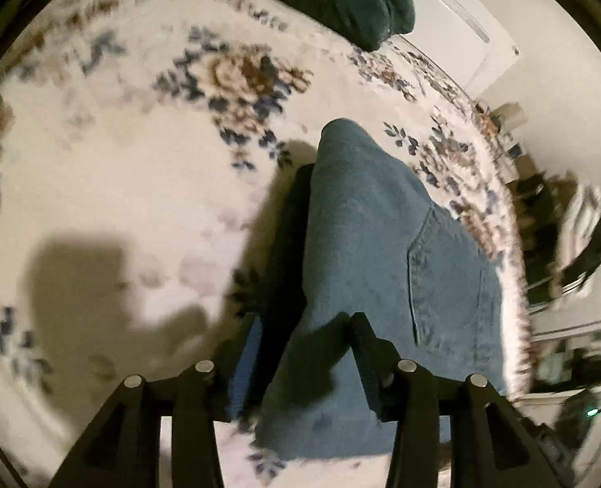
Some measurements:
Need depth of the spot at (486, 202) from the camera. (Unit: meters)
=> Roughly 0.43 m
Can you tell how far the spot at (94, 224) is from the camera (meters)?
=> Roughly 0.13 m
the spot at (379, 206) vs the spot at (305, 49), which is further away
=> The spot at (305, 49)
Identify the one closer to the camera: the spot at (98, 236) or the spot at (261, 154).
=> The spot at (98, 236)
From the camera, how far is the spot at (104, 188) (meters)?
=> Roughly 0.14 m
